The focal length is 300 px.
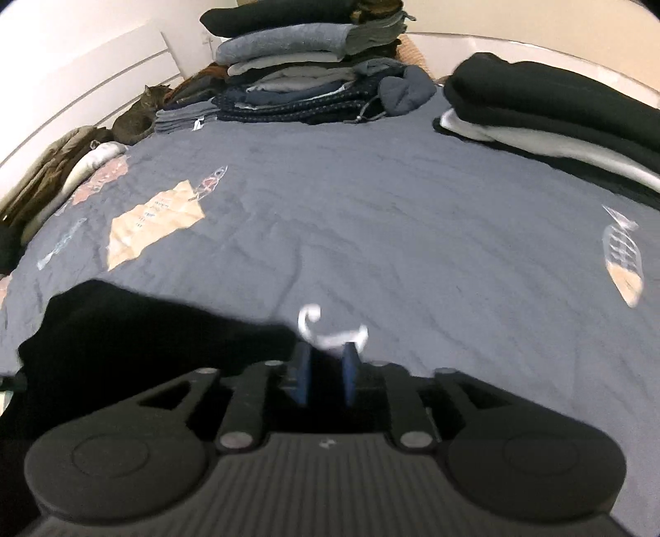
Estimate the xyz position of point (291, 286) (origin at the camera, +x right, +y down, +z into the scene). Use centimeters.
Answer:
(-3.4, 0.9, 29.1)

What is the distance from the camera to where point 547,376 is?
6.93 inches

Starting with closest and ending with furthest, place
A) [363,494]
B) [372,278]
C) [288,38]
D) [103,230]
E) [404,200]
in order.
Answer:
[363,494], [372,278], [404,200], [288,38], [103,230]

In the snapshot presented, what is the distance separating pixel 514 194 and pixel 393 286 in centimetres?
19.7

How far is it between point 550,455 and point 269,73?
728mm

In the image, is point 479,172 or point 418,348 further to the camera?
point 479,172

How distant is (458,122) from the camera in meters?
0.385

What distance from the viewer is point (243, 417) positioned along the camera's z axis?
6.5cm

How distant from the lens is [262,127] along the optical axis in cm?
61.7

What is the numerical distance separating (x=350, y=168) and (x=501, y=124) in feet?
0.732

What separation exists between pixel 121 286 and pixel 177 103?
2.411 ft

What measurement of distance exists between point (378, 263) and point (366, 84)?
0.396 meters

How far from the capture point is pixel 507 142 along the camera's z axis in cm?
34.5

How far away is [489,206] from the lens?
0.981 feet

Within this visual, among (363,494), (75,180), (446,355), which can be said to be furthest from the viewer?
(75,180)

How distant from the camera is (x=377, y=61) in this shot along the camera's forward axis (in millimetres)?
491

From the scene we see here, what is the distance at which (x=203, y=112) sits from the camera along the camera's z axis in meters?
0.754

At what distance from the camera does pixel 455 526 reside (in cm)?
3.2

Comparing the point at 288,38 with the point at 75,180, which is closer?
the point at 288,38

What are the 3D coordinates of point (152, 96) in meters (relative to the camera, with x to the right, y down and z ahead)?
(-0.721, -0.740, 0.955)

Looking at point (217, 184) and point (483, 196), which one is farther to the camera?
point (217, 184)

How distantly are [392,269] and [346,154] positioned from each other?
239 mm

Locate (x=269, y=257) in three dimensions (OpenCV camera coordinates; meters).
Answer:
(-0.061, -0.020, 0.324)
